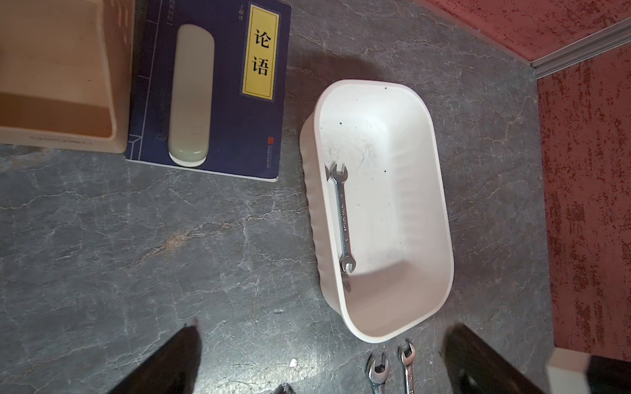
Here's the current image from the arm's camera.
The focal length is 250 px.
### I'd like the distance from the camera to the spot at (363, 123).
1. 70 millimeters
2. 154 millimeters
3. 336 millimeters
3. 336 millimeters

### How far is the spot at (521, 315) from where the picture was taken?
1. 484 millimeters
2. 337 millimeters
3. 234 millimeters
1. 484 millimeters

### Which one is closer up, the spot at (179, 160) or the spot at (513, 79)?
1. the spot at (179, 160)
2. the spot at (513, 79)
1. the spot at (179, 160)

### Which has the larger depth value, the spot at (219, 27) or the spot at (541, 234)?
1. the spot at (541, 234)
2. the spot at (219, 27)
1. the spot at (541, 234)

### Compute the norm of the vector from the spot at (219, 27) to the spot at (541, 234).
1. 1321 millimeters
2. 698 millimeters
2. 698 millimeters

